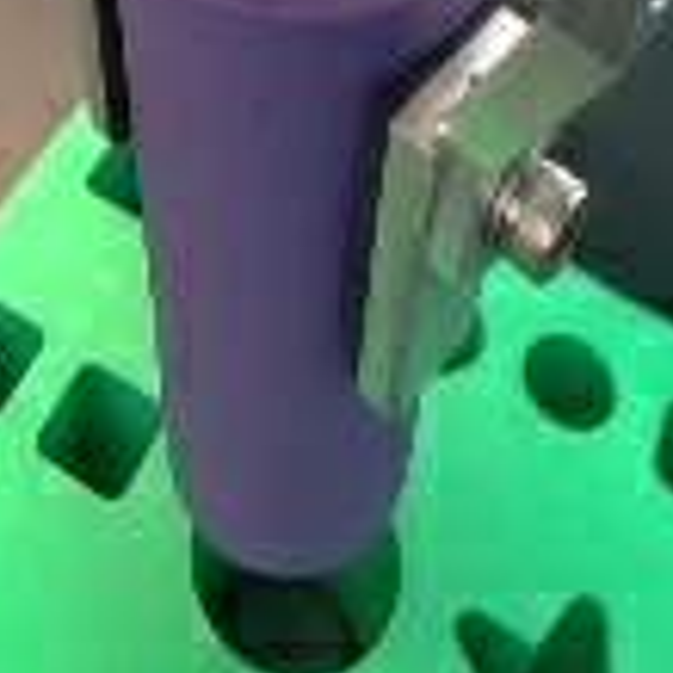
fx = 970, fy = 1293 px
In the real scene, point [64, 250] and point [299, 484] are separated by 13.8 centimetres, point to point.
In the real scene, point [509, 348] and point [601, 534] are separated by 4.9 centimetres, point to point.
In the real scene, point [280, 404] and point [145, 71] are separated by 4.7 centimetres, point to point.
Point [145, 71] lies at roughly 12.9 centimetres from the camera.
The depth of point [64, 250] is 27.9 centimetres.
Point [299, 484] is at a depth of 16.9 centimetres.
